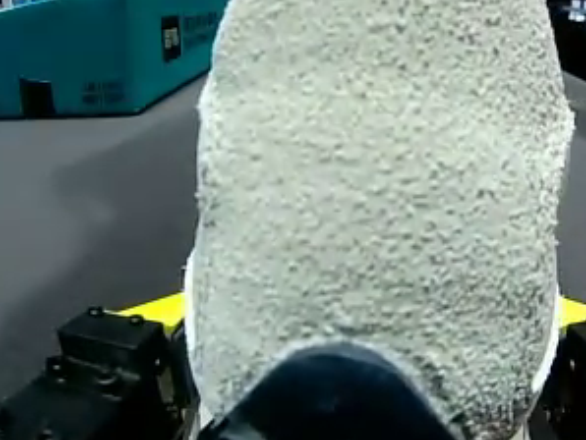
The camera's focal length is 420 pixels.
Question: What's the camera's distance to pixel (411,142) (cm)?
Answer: I'd say 6.1 cm.

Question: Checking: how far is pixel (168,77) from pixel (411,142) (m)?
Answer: Roughly 0.490 m in a straight line.

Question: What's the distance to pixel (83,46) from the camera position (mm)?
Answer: About 392 mm from the camera.

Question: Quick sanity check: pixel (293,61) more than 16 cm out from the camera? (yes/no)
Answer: no

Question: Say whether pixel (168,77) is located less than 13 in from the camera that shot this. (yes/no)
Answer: no

